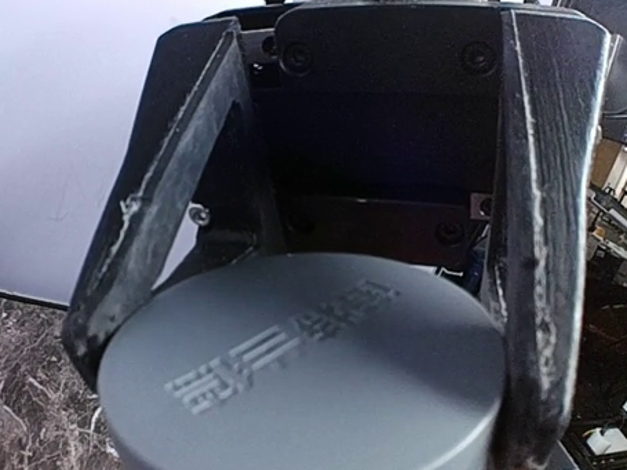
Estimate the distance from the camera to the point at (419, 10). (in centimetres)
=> roughly 8.9 cm
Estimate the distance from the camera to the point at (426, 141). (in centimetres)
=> roughly 10.7 cm
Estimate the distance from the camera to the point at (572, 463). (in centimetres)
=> roughly 63.5 cm
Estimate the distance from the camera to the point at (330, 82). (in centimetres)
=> roughly 10.4 cm
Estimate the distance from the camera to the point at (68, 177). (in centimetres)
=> roughly 57.2 cm
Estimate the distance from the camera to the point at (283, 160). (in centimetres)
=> roughly 12.2 cm
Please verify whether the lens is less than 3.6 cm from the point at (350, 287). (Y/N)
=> N
